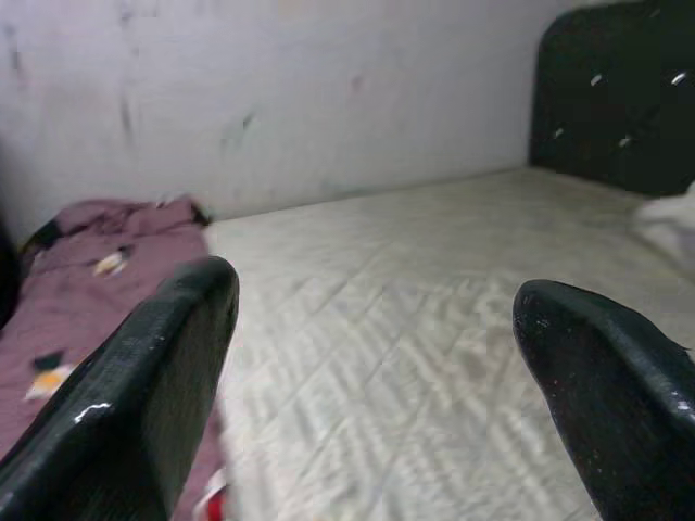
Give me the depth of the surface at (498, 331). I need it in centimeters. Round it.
77 cm

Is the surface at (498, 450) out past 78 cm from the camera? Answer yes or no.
no

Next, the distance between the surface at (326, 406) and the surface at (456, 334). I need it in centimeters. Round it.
27 cm

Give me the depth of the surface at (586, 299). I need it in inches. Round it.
3 in

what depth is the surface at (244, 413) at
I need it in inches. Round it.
25 in

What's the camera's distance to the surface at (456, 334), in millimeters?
774 mm

